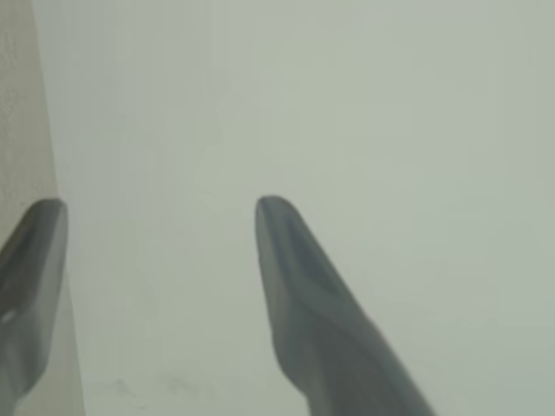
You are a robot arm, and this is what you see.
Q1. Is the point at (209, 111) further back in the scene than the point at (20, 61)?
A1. yes

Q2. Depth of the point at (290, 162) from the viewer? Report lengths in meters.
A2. approx. 0.69 meters

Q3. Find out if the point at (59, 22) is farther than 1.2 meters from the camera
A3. no

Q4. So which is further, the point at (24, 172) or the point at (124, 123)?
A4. the point at (124, 123)

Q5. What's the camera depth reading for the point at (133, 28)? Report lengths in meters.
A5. approx. 0.57 meters

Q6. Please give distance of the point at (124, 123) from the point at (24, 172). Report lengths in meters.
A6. approx. 0.32 meters

